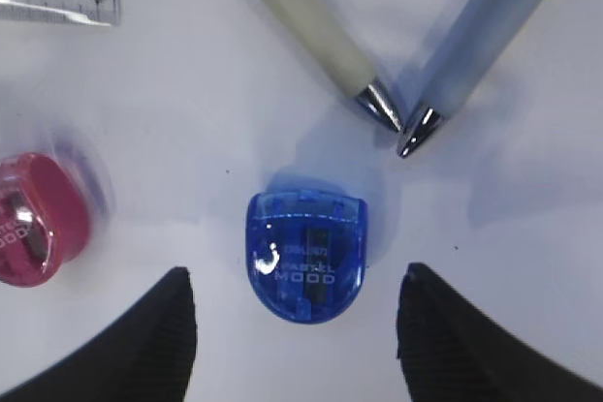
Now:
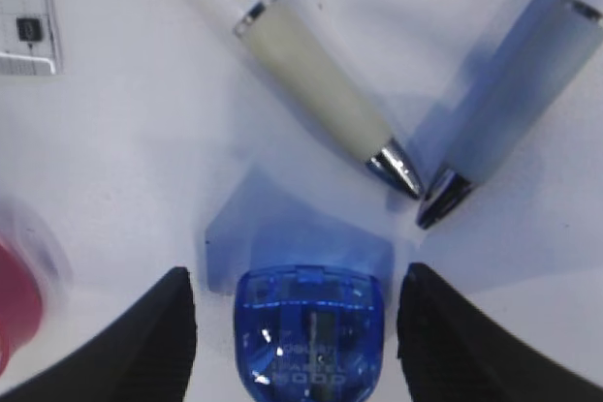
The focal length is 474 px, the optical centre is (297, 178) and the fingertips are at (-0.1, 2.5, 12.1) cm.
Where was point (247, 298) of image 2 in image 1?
[257, 211]
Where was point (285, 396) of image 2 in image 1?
[286, 297]
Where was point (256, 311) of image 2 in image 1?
[264, 221]
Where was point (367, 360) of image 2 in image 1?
[354, 265]
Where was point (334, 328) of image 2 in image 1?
[328, 238]
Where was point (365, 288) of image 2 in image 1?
[354, 207]
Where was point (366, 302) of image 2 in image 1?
[354, 218]
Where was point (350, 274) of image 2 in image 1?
[342, 195]
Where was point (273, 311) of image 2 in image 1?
[278, 221]
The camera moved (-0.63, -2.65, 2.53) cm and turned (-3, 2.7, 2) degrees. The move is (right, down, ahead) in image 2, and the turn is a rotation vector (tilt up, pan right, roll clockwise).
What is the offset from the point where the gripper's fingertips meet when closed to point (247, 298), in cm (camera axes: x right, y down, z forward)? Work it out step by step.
Match in image 1: (257, 211)
Lens distortion: small
With the camera's turn undone = (257, 211) rotated by (3, -2.7, -2) degrees = (235, 188)
Shift in y = 188 - 298 = -110 px
Pixels from centre = 188 - 178 = 10 px
Depth = (focal length * move down - pixels from centre * move ahead) / shift = (474 * (-2.65) - 10 * 2.53) / (-110) = (-1256.1 - 25.3) / (-110) = -1281.4 / (-110) = 11.6 cm
Right of the camera = (x - centre x) * depth / focal length = (247 - 297) * 11.6 / 474 = -1.2 cm
Down from the camera = (y - centre y) * depth / focal length = (298 - 178) * 11.6 / 474 = 2.9 cm
From the fingertips = (right, down, depth) - fingertips = (-1.2, 2.9, 11.6) - (-0.1, 2.5, 12.1) = (-1.1, 0.4, -0.5) cm
Between the fingers? yes
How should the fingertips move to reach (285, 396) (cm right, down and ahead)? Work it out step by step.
Match in image 1: (286, 297)
Lens distortion: small
With the camera's turn undone = (286, 297) rotated by (3, -2.7, -2) degrees = (268, 272)
Shift in y = 272 - 396 = -124 px
Pixels from centre = 272 - 178 = 94 px
Depth = (focal length * move down - pixels from centre * move ahead) / shift = (474 * (-2.65) - 94 * 2.53) / (-124) = (-1256.1 - 237.82) / (-124) = -1493.92 / (-124) = 12.0 cm
Right of the camera = (x - centre x) * depth / focal length = (285 - 297) * 12.0 / 474 = -0.3 cm
Down from the camera = (y - centre y) * depth / focal length = (396 - 178) * 12.0 / 474 = 5.5 cm
From the fingertips = (right, down, depth) - fingertips = (-0.3, 5.5, 12.0) - (-0.1, 2.5, 12.1) = (-0.2, 3.0, -0.1) cm
Between the fingers? no
